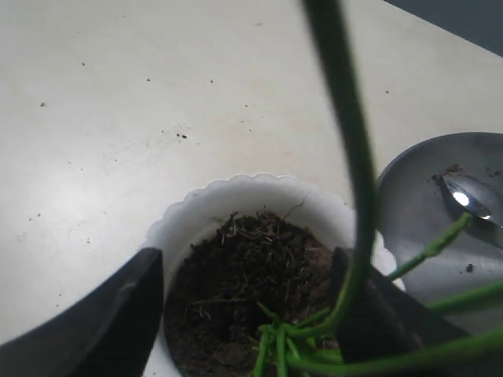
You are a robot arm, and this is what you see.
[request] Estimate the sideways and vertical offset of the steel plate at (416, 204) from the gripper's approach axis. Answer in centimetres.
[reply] right: 12.6, down: 5.2
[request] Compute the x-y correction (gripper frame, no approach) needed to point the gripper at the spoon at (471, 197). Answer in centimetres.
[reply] right: 16.6, down: 4.7
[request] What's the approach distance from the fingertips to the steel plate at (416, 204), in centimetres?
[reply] 16.1
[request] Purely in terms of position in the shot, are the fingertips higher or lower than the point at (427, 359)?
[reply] higher
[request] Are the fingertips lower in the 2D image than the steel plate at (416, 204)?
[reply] yes
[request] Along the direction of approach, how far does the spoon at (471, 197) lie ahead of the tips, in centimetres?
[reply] 16.2
